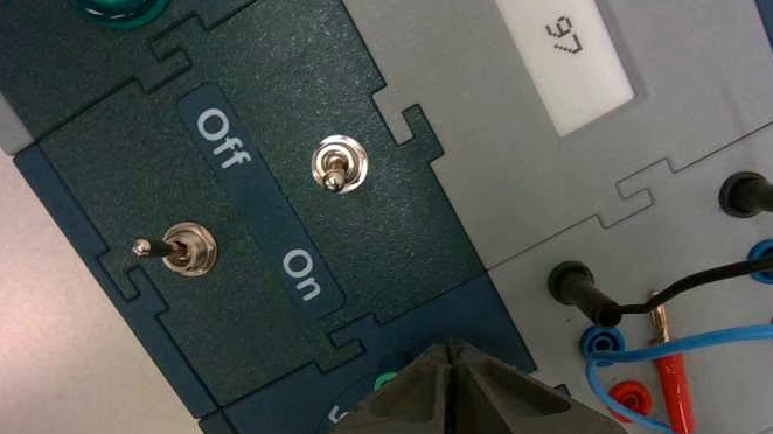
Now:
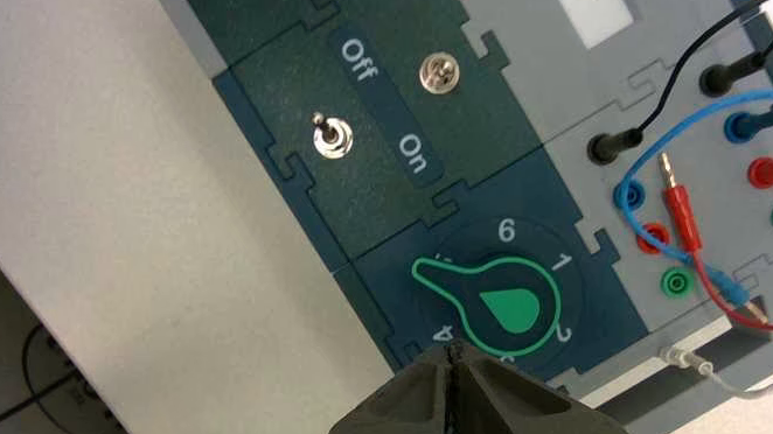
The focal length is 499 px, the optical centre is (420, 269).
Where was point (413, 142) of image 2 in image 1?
[302, 260]
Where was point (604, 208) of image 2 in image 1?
[566, 357]
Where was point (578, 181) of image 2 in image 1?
[533, 321]
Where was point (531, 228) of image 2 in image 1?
hidden
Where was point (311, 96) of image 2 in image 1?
[156, 189]
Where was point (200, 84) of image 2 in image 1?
hidden
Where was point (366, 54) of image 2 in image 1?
[232, 131]
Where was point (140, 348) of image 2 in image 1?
[20, 419]
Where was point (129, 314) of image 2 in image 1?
[2, 381]
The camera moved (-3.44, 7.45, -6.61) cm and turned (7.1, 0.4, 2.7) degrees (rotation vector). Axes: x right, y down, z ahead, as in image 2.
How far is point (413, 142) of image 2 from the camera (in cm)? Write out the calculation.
Match in image 1: (302, 260)
Lens distortion: small
Corrected for the turn = (302, 260) rotated by (-7.1, -0.4, -2.7) degrees = (299, 328)
Parallax in y = 328 − 142 = 186 px
Pixels from centre = 328 − 269 = 59 px
Depth = (focal length × move down − pixels from centre × move ahead) ÷ parallax = (499 × 7.45 − 59 × (-6.61)) ÷ 186 = (3717.55 − (-389.99)) ÷ 186 = 4107.54 ÷ 186 = 22.1 cm
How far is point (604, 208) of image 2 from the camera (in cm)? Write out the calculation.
Match in image 1: (566, 357)
Lens distortion: small
Corrected for the turn = (566, 357) rotated by (-7.1, -0.4, -2.7) degrees = (572, 415)
Parallax in y = 415 − 208 = 207 px
Pixels from centre = 415 − 269 = 146 px
Depth = (focal length × move down − pixels from centre × move ahead) ÷ parallax = (499 × 7.45 − 146 × (-6.61)) ÷ 207 = (3717.55 − (-965.06)) ÷ 207 = 4682.61 ÷ 207 = 22.6 cm
